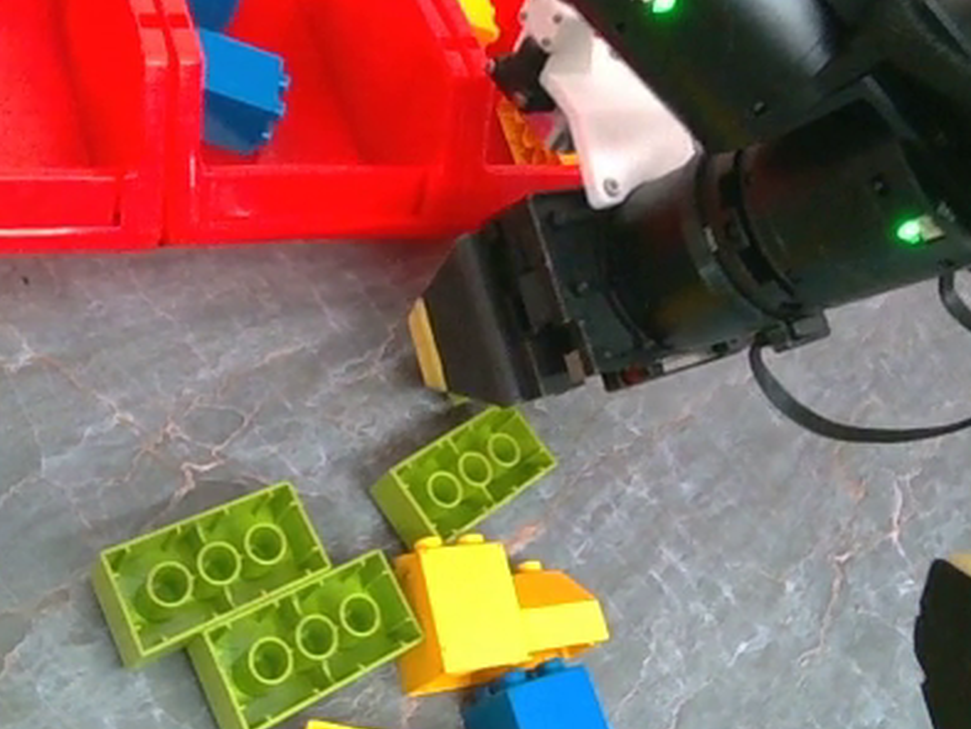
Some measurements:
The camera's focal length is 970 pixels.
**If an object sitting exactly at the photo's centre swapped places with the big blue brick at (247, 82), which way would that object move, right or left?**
Left

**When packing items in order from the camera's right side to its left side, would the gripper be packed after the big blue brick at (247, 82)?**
No

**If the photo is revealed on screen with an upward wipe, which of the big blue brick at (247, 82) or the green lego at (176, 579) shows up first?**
The green lego

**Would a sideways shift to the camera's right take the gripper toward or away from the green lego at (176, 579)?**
Away from

